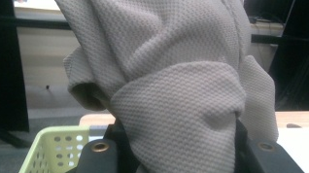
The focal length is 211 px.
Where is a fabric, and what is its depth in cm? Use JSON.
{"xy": [178, 104], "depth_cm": 6.7}
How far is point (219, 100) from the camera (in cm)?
7.0
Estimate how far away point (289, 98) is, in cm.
143.9
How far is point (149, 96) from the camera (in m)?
0.070
